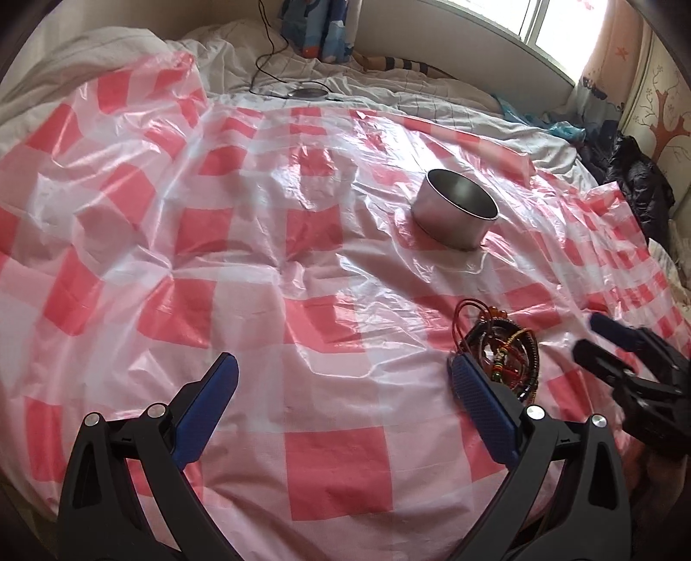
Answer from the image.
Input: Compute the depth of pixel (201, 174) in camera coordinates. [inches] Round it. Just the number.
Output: 10
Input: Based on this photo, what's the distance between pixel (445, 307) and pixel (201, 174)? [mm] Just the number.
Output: 301
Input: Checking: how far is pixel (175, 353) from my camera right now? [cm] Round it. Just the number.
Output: 15
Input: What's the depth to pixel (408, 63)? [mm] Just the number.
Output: 777
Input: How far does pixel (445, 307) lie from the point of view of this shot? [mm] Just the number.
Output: 225
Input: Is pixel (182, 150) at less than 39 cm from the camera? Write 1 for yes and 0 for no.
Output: 1
